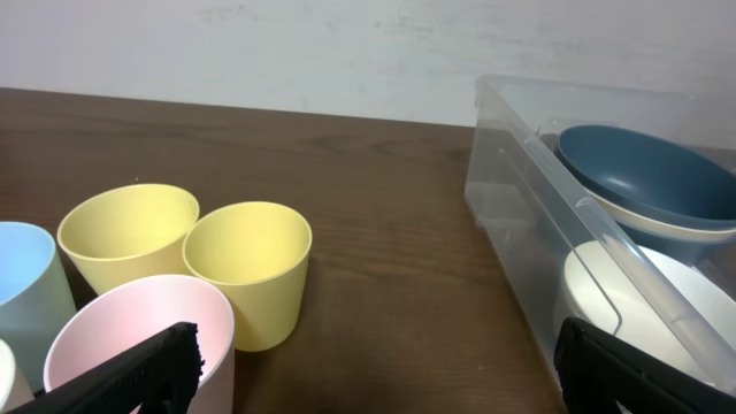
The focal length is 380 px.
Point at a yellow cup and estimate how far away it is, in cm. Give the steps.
Position in the image: (248, 242)
Endpoints: (225, 207), (294, 323)
Apparent size = √((294 - 225)² + (323 - 207)²) = 135 px
Real size ≈ 9.5 cm
Depth = focal length · real size / apparent size = 380 · 9.5 / 135 = 26.7 cm
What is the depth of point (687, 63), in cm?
57.1
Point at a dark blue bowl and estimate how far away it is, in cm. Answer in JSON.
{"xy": [648, 174], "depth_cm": 40.2}
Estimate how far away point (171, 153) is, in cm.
46.3
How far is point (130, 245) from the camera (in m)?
0.270
